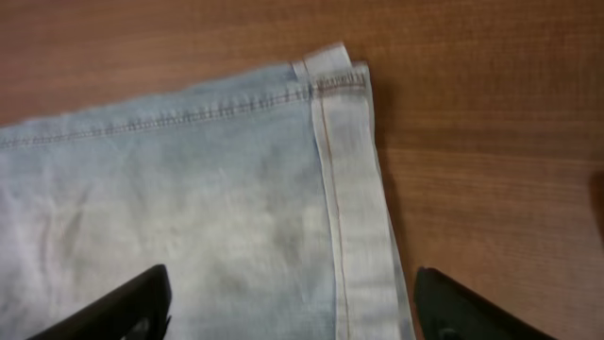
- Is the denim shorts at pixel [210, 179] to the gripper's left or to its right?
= left
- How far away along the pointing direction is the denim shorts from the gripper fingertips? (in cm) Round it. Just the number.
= 13
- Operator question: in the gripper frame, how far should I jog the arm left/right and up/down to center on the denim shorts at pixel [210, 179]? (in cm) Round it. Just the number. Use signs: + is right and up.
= (-7, -3)
